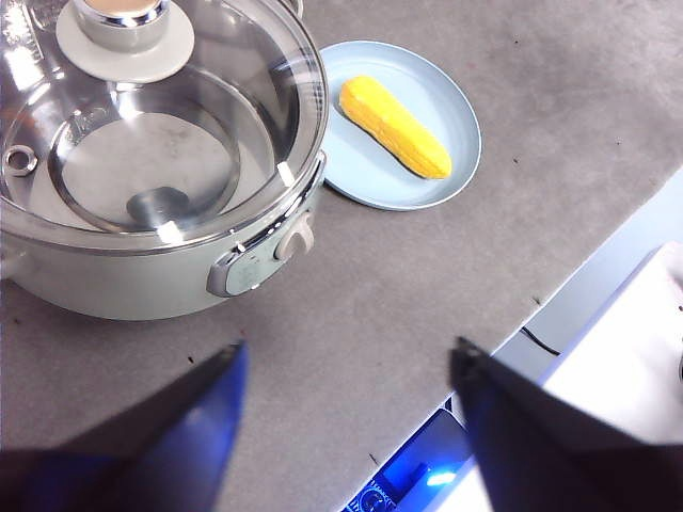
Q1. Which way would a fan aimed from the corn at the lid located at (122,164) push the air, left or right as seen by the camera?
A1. left

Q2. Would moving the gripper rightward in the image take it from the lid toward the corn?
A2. yes

